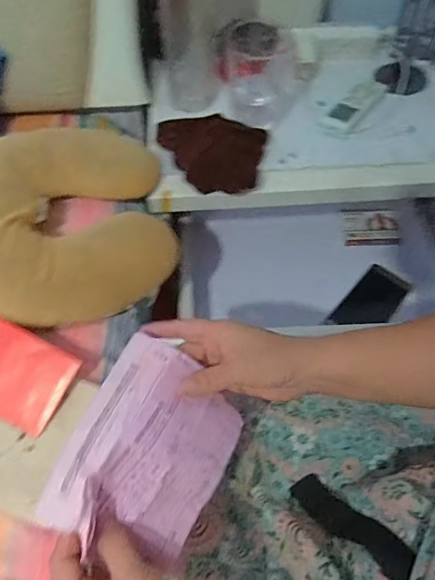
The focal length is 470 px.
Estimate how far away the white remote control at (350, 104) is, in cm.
66.8
